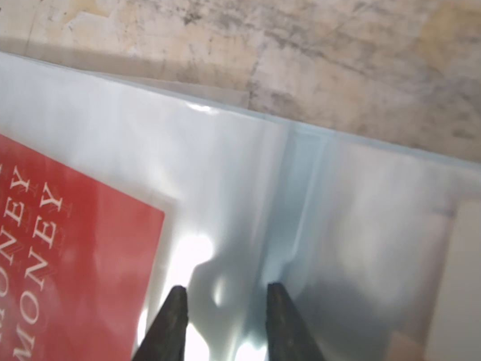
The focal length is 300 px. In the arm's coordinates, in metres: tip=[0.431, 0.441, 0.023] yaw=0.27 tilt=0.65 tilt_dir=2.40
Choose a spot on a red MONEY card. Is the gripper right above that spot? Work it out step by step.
Red MONEY card: pixel (41, 242)
Where the gripper would land: (228, 307)
Gap right in the image ~ -0.083 m
Gap up in the image ~ 0.011 m
Image right, in the arm's axes = (cos(yaw), sin(yaw)) = (cos(0.27), sin(0.27)) = (0.964, 0.267)
Image up, in the arm's axes = (-sin(yaw), cos(yaw)) = (-0.267, 0.964)
Move = gap right * image right + gap up * image up = -0.083 * (0.964, 0.267) + 0.011 * (-0.267, 0.964) = (-0.083, -0.012) m
Target = tip + move = (0.431, 0.441) + (-0.083, -0.012) = (0.348, 0.429) m
Length of the move = sqrt((-0.083)**2 + (-0.012)**2) = 0.084 m
Lined up (within 0.02 m)? 0.084 >= 0.02, so no
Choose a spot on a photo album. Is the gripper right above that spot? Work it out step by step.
Photo album: pixel (226, 166)
Where the gripper would land: (228, 307)
Gap right in the image ~ 0.001 m
Gap up in the image ~ 0.041 m
Image right, in the arm's axes = (cos(yaw), sin(yaw)) = (cos(0.27), sin(0.27)) = (0.964, 0.267)
Image up, in the arm's axes = (-sin(yaw), cos(yaw)) = (-0.267, 0.964)
Move = gap right * image right + gap up * image up = 0.001 * (0.964, 0.267) + 0.041 * (-0.267, 0.964) = (-0.010, 0.040) m
Target = tip + move = (0.431, 0.441) + (-0.010, 0.040) = (0.421, 0.481) m
Length of the move = sqrt((-0.010)**2 + 0.040**2) = 0.041 m
Lined up (within 0.02 m)? 0.041 >= 0.02, so no
